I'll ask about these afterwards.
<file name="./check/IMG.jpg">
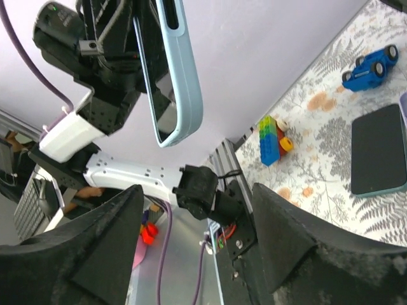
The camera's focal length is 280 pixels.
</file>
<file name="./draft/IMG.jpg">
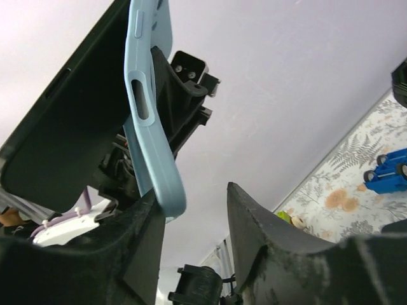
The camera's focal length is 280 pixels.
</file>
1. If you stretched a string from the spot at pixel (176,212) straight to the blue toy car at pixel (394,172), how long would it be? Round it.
approx. 39 centimeters
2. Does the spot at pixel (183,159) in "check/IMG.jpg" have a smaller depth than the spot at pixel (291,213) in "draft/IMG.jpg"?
no
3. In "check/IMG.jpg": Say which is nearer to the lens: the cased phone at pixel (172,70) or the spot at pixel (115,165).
the cased phone at pixel (172,70)
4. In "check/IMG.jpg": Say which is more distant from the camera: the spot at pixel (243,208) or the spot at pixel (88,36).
the spot at pixel (243,208)
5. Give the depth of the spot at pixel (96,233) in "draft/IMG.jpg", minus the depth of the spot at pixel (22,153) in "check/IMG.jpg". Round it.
-71 centimeters
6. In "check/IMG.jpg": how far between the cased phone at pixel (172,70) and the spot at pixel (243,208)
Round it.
approx. 48 centimeters
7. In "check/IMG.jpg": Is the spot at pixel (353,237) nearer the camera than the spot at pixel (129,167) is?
yes
